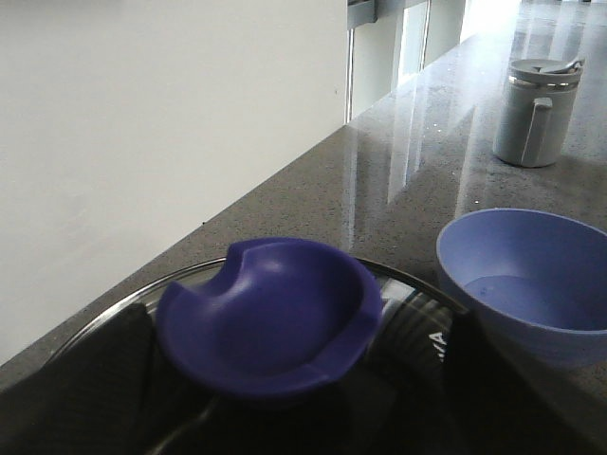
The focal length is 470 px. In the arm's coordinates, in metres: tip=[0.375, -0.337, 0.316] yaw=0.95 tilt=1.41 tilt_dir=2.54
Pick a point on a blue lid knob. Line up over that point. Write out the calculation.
Blue lid knob: pixel (270, 317)
Where the gripper would land: (303, 362)
Offset right in the image: about -0.010 m
Offset up in the image: about 0.017 m
Image right, in the arm's axes = (cos(yaw), sin(yaw)) = (cos(0.95), sin(0.95)) = (0.582, 0.813)
Image up, in the arm's axes = (-sin(yaw), cos(yaw)) = (-0.813, 0.582)
Move = offset right * image right + offset up * image up = -0.010 * (0.582, 0.813) + 0.017 * (-0.813, 0.582) = (-0.020, 0.002) m
Target = tip + move = (0.375, -0.337) + (-0.020, 0.002) = (0.355, -0.335) m
Distance to move = sqrt((-0.020)^2 + 0.002^2) = 0.02010 m
Already lined up (within 0.02 m)? 0.02010 >= 0.02, so no
